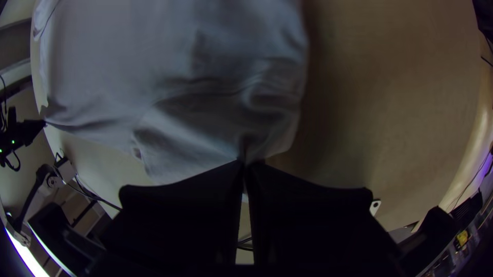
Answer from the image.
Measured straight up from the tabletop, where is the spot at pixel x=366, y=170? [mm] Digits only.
0
